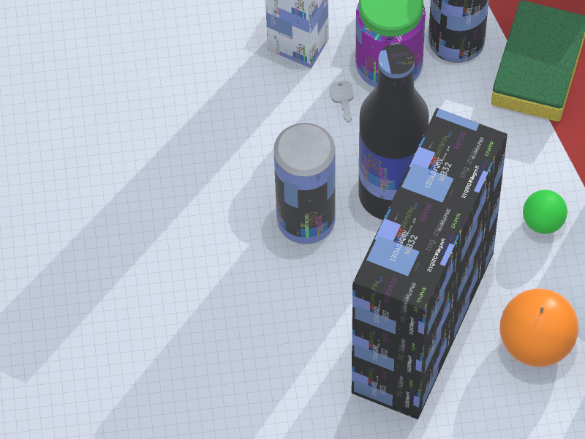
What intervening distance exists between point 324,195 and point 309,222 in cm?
4.2

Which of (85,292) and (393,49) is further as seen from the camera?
(85,292)

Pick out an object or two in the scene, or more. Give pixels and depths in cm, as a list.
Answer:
- sponge (539,61): 237.4 cm
- box (426,263): 206.9 cm

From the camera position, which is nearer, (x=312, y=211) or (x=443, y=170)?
(x=443, y=170)

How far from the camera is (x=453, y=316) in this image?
2.21 m

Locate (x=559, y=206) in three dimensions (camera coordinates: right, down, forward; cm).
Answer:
(23.7, -1.1, 229.6)

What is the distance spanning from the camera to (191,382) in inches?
89.02

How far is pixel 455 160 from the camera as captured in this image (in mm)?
2113

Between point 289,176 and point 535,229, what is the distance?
24.2 cm

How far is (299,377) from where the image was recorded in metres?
2.26

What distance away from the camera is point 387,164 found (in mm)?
2241

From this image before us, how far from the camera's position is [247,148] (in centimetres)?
237.1

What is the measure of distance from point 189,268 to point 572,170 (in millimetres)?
362

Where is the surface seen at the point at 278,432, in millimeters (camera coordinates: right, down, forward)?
(-12, 185, 2237)

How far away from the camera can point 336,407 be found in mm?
2247

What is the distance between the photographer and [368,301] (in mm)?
2079

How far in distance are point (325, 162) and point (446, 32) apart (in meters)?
0.23
